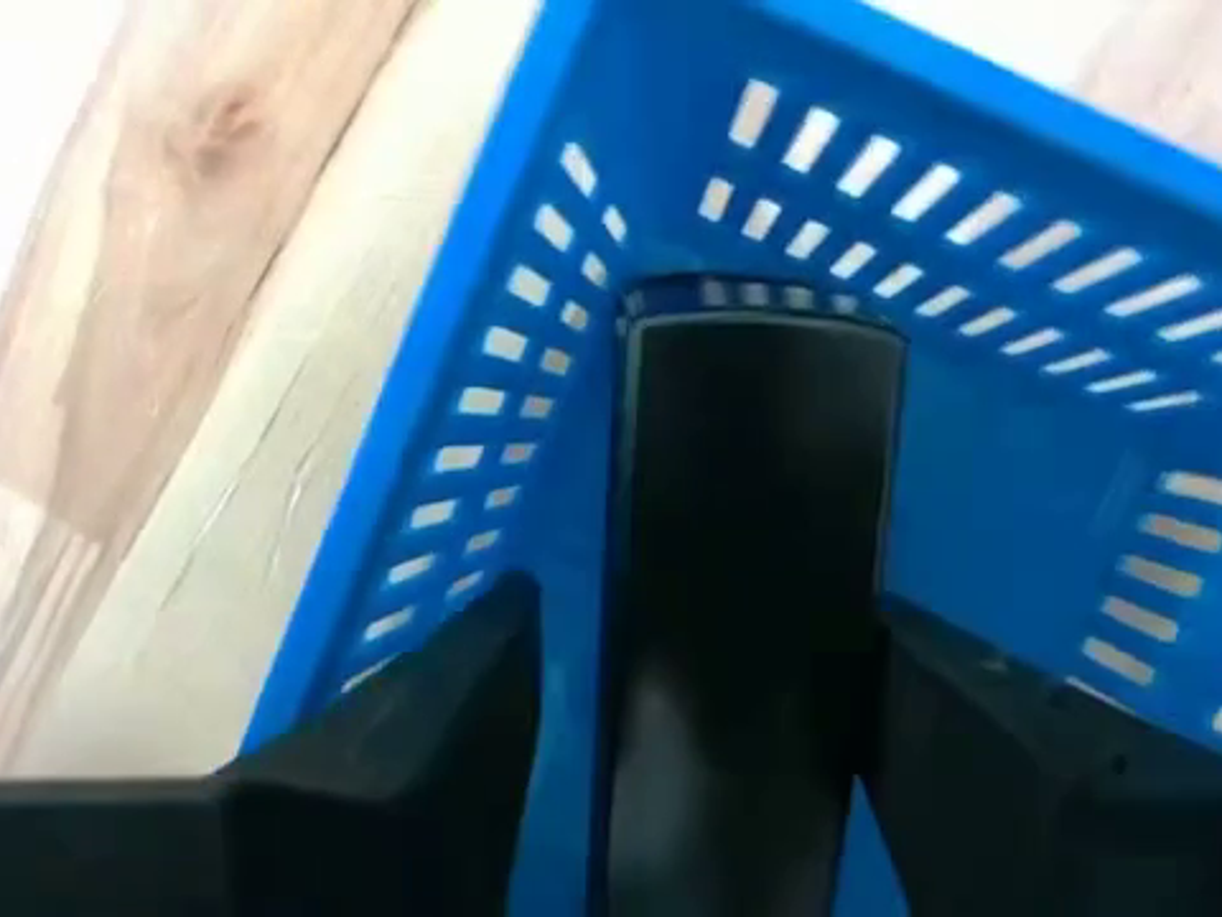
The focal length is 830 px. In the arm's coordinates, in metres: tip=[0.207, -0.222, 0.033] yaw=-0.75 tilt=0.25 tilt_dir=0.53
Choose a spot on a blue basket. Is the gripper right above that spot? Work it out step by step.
Blue basket: pixel (1157, 485)
Spot straight below the gripper: (689, 609)
Gap right in the picture ≈ 0.081 m
Gap up in the picture ≈ 0.013 m
Picture right, in the arm's axes = (cos(yaw), sin(yaw)) = (cos(-0.75), sin(-0.75)) = (0.732, -0.682)
Picture up, in the arm's axes = (-sin(yaw), cos(yaw)) = (0.682, 0.732)
Move = gap right × picture right + gap up × picture up = 0.081 × (0.732, -0.682) + 0.013 × (0.682, 0.732) = (0.068, -0.046) m
New position = tip + move = (0.207, -0.222) + (0.068, -0.046) = (0.275, -0.268) m
Distance to move = √(0.068² + (-0.046)²) = 0.082 m
Lined up (within 0.02 m)? 0.082 ≥ 0.02, so no
